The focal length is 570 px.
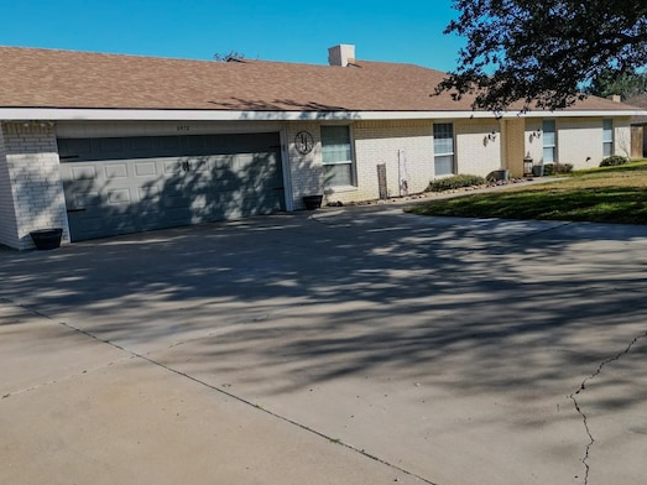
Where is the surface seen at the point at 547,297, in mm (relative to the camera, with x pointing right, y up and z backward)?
(2310, -567, -5874)

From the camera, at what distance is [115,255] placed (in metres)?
10.6

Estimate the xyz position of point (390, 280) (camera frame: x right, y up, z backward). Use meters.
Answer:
(0.84, -0.47, -7.20)

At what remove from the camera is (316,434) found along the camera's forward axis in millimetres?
3411

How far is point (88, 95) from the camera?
12975 mm

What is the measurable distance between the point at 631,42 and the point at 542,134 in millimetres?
14082

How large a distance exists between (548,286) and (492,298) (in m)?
0.82

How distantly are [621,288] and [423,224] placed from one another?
6.37 m

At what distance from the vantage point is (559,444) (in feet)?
10.0

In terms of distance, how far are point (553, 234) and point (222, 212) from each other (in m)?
8.87

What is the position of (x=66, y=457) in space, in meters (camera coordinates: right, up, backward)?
(-1.49, -1.24, -3.36)

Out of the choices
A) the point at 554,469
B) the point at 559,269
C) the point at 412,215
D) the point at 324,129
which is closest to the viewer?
the point at 554,469

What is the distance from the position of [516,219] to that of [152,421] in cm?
974

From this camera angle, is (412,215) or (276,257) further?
(412,215)

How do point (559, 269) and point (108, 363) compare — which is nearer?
point (108, 363)

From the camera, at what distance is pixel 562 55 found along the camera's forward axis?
11.5m

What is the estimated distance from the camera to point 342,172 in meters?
18.3

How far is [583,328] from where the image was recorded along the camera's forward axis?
15.8 feet

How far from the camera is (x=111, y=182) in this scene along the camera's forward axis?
1352 cm

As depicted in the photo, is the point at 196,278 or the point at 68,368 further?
the point at 196,278

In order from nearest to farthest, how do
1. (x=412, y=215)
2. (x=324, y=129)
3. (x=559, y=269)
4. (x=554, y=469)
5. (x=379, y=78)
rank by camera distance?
(x=554, y=469) → (x=559, y=269) → (x=412, y=215) → (x=324, y=129) → (x=379, y=78)

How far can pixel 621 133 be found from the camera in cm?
2927

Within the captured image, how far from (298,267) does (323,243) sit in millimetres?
2228
